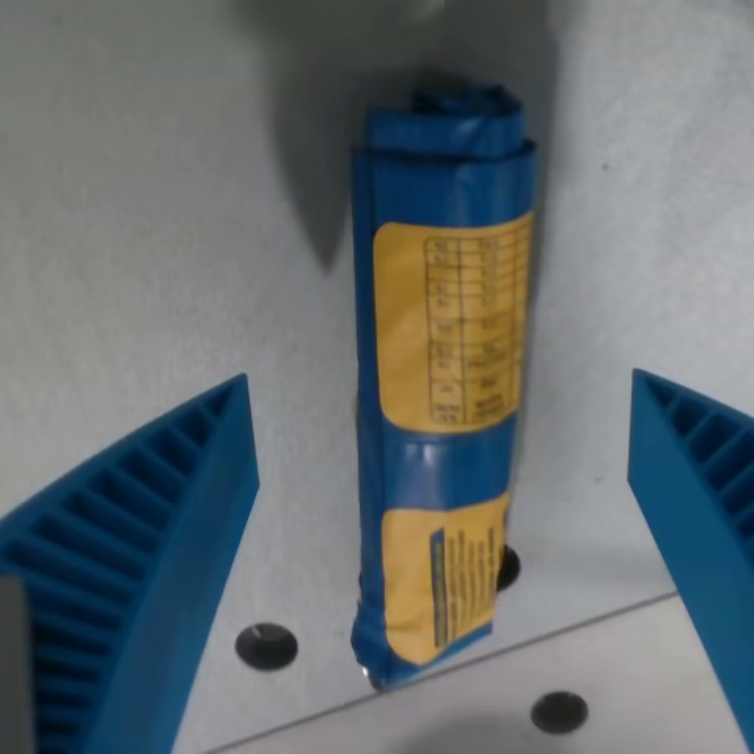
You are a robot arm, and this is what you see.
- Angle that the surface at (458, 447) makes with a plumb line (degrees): 83
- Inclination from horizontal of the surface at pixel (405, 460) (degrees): 27
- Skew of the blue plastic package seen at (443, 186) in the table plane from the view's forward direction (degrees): 2
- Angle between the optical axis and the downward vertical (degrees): 27
